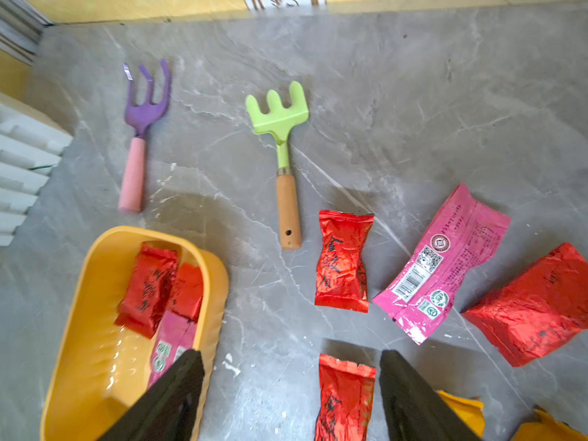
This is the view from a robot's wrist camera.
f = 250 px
From where the picture was taken, the spot at (x=444, y=167) is about 27.0 cm away.
The camera sees the spot at (x=449, y=352) at a depth of 24.1 cm.
The spot at (x=157, y=310) is at a depth of 28.7 cm.
